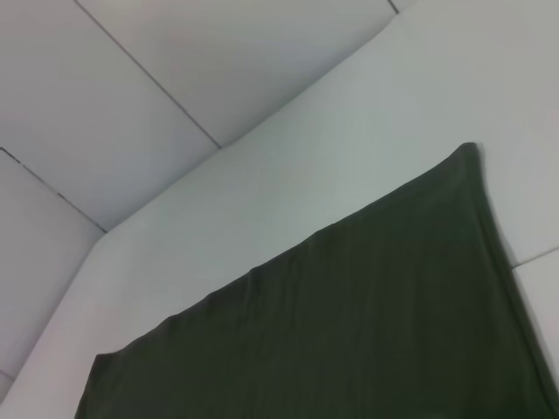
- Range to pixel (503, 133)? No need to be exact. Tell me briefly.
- Maybe 434 millimeters.
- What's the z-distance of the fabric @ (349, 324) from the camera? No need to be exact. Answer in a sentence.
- The depth is 400 millimeters.
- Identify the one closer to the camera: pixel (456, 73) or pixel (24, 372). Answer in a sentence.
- Pixel (456, 73) is in front.
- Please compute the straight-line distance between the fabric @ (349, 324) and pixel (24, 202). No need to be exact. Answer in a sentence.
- My estimate is 899 millimeters.
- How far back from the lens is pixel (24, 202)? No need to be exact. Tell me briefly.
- Roughly 1082 millimeters.
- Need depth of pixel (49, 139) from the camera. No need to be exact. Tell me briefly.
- Estimated at 1057 millimeters.
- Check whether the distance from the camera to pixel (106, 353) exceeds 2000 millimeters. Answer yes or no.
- No
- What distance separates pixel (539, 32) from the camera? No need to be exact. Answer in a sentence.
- It's 506 millimeters away.
